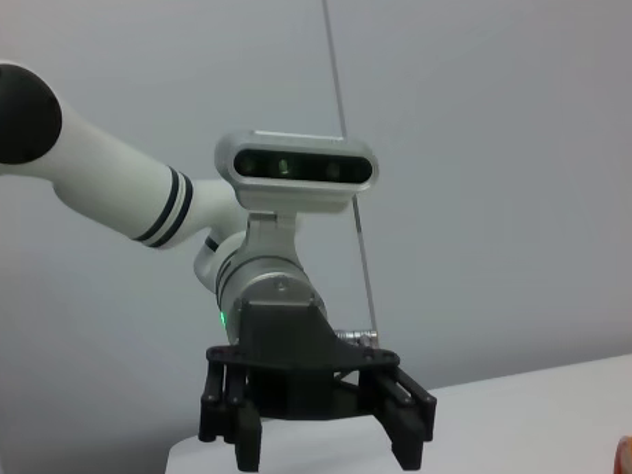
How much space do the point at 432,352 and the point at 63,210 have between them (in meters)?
0.41

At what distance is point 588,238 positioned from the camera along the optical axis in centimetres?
90.0

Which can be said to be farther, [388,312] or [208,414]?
[388,312]

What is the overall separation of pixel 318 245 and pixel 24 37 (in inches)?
13.93

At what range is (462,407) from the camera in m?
0.80

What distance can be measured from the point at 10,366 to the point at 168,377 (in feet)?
0.52

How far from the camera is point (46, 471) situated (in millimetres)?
864

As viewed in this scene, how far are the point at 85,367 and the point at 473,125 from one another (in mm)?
471

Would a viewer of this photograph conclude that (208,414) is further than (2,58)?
No

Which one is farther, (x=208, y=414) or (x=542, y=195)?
(x=542, y=195)

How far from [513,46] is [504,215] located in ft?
0.57

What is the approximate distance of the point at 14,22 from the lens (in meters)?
0.79

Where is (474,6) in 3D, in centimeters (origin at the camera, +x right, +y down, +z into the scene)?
(16.0, -23.3, 84.3)

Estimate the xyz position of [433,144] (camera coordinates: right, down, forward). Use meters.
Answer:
(0.122, -0.095, 0.863)

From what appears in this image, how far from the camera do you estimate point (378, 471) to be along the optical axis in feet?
2.26

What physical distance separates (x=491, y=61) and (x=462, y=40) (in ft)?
0.12

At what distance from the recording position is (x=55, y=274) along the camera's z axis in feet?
2.74

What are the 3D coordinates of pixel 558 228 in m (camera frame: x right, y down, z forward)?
(0.257, -0.009, 0.895)

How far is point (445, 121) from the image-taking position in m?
0.86

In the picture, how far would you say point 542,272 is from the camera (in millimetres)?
901

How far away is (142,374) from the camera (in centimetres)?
86.1
